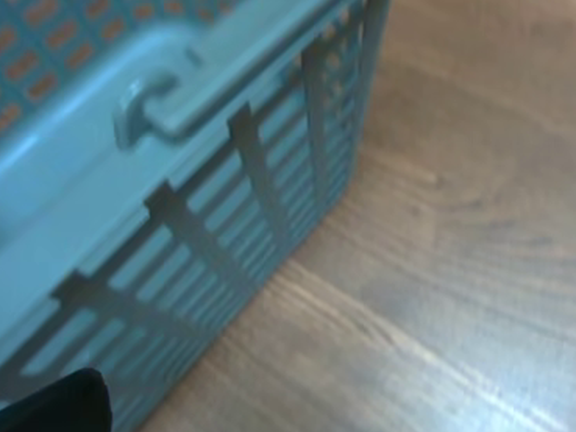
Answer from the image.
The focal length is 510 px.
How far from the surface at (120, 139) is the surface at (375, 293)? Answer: 283 mm
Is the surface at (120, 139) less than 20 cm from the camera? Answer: Yes
